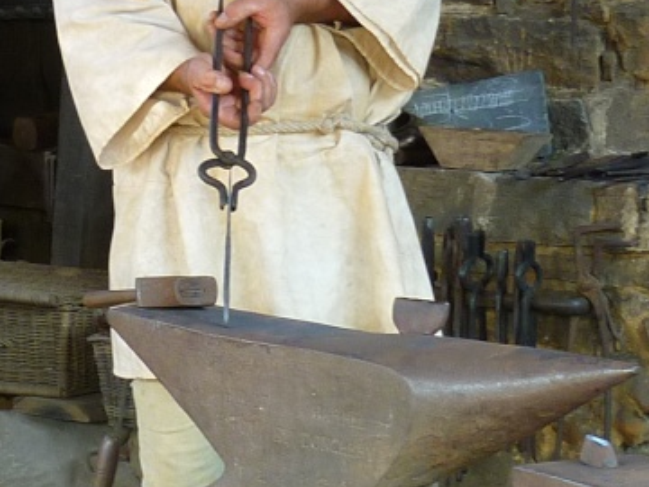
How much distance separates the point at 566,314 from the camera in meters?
4.66

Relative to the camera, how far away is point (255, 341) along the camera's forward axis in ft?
8.06

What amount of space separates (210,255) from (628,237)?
6.20 feet

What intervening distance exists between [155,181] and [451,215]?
195cm

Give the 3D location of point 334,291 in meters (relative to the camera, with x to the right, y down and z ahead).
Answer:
(0.02, 0.08, 3.02)

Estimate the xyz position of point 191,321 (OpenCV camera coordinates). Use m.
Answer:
(-0.18, 0.11, 2.58)

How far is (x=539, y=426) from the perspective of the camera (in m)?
2.46

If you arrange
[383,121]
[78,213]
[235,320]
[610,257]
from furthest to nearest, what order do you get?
1. [78,213]
2. [610,257]
3. [383,121]
4. [235,320]

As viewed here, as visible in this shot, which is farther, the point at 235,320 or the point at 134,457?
the point at 134,457

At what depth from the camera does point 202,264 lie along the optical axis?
9.64 ft

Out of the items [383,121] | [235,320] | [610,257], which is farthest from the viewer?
[610,257]

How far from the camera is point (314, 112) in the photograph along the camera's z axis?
2.97 m

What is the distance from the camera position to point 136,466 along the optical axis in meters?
5.31

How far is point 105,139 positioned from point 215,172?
18cm

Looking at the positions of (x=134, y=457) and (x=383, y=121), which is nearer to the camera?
(x=383, y=121)

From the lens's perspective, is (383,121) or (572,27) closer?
(383,121)

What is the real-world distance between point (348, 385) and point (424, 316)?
0.29 meters

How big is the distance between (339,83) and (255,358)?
0.65m

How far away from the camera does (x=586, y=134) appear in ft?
16.1

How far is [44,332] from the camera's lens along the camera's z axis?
5.52 meters

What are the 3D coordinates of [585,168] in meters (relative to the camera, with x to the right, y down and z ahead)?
(0.64, -0.18, 4.66)

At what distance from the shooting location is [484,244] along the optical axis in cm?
474

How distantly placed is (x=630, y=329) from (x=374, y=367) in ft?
8.12
